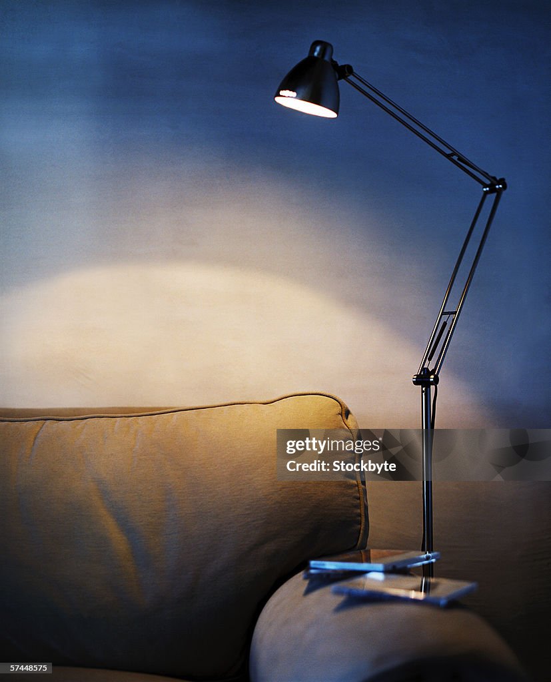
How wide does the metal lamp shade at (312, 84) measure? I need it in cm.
14.1 centimeters

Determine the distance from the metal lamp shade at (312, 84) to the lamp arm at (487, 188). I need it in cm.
43.0 centimeters

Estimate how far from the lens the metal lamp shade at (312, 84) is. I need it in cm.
182.2 centimeters

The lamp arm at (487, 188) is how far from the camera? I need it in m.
1.960 meters

